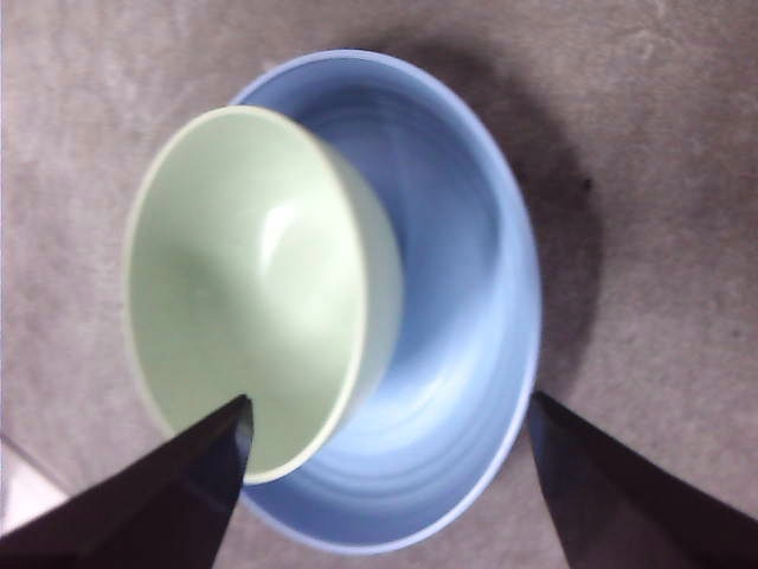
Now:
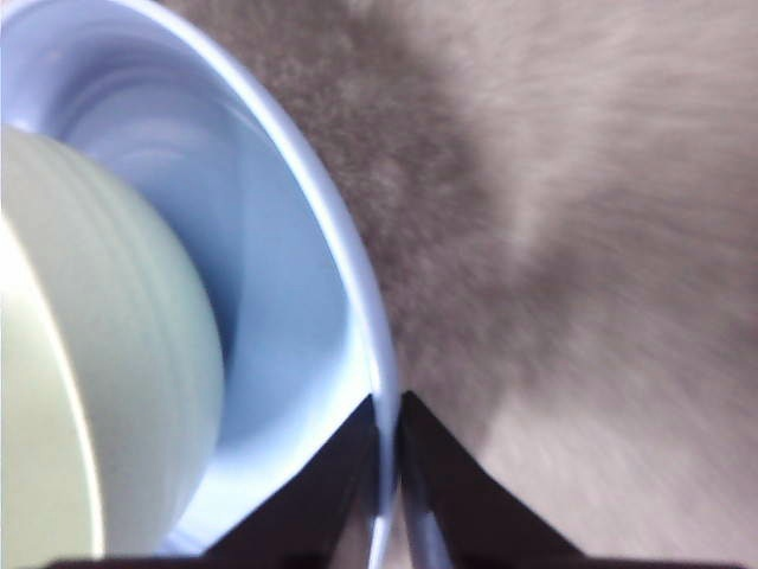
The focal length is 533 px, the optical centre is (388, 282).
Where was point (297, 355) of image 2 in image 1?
[239, 247]
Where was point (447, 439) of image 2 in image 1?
on the gripper
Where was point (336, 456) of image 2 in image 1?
on the gripper
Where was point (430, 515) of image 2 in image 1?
on the gripper
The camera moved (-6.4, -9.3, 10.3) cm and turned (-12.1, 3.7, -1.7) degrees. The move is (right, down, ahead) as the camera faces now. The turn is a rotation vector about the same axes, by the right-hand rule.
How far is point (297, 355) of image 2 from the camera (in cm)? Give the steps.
Match in image 1: (239, 247)
Lens distortion: small
Corrected for the turn = (239, 247) rotated by (12.1, -3.7, 1.7) degrees = (197, 123)
Parallax in y = 123 − 355 = -232 px
Pixels from centre = 123 − 282 = -159 px
Depth = (focal length × move down − pixels from centre × move ahead) ÷ parallax = (533 × (-9.3) − (-159) × 10.3) ÷ (-232) = (-4956.9 − (-1637.7)) ÷ (-232) = -3319.2 ÷ (-232) = 14.3 cm
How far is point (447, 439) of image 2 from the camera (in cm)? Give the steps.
Match in image 1: it moves with the camera, so can't triangulate
Depth by eye ≈ 9.8 cm
